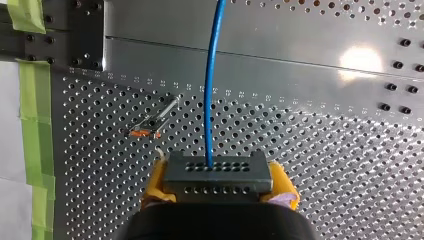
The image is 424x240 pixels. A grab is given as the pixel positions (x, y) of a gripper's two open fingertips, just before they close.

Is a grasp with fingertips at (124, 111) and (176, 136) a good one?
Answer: Yes

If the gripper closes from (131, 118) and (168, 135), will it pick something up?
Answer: Yes

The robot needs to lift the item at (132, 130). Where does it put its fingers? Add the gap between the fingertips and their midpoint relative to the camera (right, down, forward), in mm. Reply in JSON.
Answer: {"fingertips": [[148, 138], [149, 113]], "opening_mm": 28, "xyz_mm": [-70, -2, 330]}

